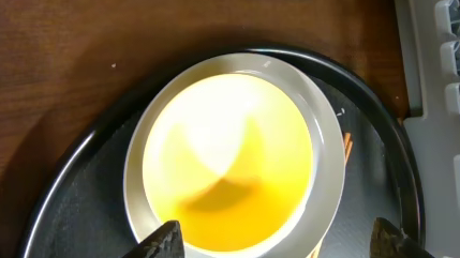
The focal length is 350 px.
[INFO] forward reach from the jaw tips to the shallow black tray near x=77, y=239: 4.0 inches
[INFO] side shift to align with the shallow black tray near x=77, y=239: left 5.3 inches
